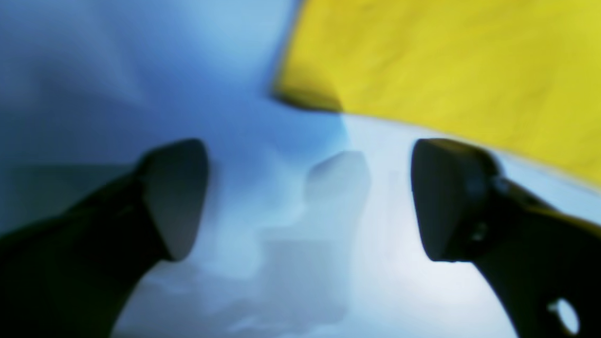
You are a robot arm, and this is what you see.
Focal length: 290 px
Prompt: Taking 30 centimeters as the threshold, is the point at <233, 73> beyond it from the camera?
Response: No

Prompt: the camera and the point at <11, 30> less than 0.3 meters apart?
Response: Yes

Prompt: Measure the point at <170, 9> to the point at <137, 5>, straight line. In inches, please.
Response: 0.6 inches

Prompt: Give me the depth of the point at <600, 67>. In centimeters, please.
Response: 15.9 centimeters

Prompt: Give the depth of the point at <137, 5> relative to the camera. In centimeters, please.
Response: 13.9 centimeters

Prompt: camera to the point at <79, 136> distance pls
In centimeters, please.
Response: 13.9 centimeters

